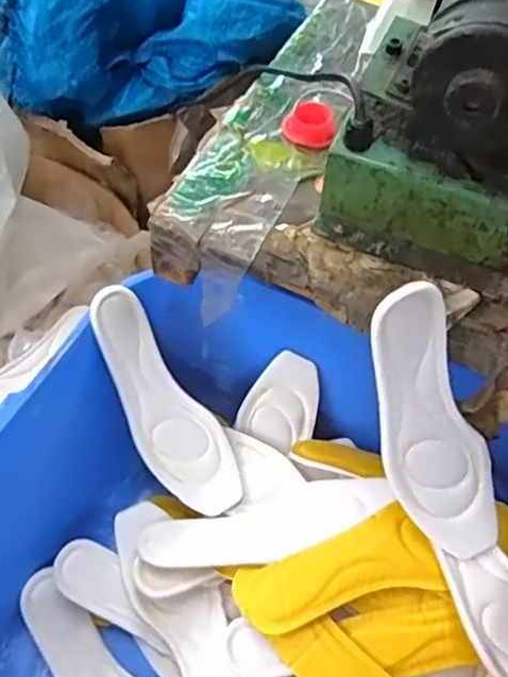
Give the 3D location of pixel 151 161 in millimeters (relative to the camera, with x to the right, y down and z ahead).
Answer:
(-141, -245, 868)

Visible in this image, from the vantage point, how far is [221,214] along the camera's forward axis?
53.2cm

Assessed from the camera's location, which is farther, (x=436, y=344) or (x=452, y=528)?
(x=452, y=528)

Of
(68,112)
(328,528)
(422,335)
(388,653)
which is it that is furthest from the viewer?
(68,112)

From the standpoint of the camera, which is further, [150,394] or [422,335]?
[150,394]

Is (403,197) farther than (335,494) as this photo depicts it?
No

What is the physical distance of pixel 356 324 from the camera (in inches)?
19.02

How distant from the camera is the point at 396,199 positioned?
1.582 feet

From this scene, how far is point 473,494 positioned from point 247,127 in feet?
1.254

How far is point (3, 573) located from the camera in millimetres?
589

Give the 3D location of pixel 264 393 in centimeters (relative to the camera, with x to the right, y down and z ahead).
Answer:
(1.0, 5.7, 66.1)

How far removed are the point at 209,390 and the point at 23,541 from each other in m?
0.244

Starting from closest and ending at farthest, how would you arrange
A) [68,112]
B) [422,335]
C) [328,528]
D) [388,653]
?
[422,335], [388,653], [328,528], [68,112]

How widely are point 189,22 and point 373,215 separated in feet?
1.665

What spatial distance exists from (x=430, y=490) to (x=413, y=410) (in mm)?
75

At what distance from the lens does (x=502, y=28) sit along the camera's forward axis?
1.144ft

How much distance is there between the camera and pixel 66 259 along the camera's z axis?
0.800 metres

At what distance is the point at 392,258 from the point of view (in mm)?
509

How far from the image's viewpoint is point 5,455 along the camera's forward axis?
57.0 cm

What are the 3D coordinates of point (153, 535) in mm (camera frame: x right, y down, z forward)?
(-96, 187, 607)

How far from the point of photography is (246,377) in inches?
28.00

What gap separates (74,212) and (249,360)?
0.405 meters

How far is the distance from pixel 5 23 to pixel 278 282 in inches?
22.24
